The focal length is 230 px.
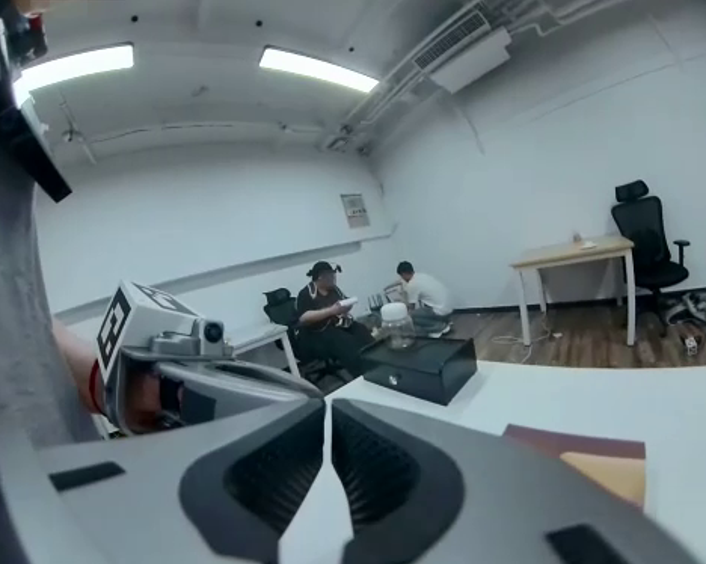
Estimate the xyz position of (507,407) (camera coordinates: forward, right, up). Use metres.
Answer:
(0.318, 0.264, -0.208)

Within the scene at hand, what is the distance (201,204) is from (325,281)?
1689 mm

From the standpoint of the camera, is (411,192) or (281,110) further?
(411,192)

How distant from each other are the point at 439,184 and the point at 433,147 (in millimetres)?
552

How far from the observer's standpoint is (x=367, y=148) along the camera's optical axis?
12.143 feet

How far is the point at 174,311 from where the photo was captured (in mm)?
145

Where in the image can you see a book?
(598, 463)

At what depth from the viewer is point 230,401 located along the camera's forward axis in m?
0.105

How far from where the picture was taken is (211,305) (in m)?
2.178

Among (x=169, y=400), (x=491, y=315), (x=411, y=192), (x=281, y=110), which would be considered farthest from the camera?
(x=411, y=192)

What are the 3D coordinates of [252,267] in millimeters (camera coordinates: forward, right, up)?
(2501, -1174, 173)

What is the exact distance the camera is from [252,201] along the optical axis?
253.2 centimetres

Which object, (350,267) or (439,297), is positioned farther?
(350,267)

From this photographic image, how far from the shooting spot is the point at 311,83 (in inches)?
85.42

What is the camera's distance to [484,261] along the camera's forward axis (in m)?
2.832

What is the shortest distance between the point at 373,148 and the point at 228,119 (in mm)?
2484

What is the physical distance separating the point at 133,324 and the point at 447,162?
3515 millimetres

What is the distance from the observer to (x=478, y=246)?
284.2 cm
